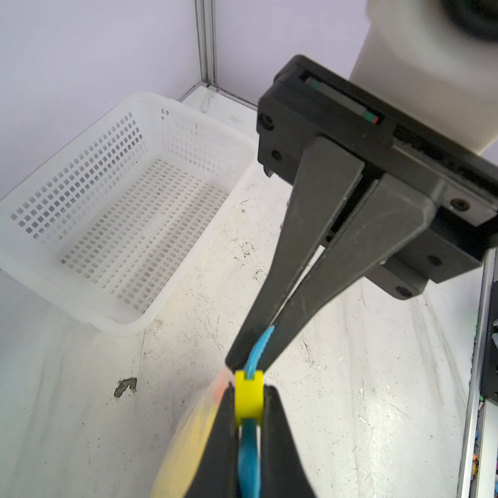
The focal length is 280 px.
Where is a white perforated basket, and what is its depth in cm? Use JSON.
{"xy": [99, 232], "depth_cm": 47.8}
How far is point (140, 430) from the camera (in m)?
0.359
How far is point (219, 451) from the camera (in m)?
0.067
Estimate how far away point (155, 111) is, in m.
0.513
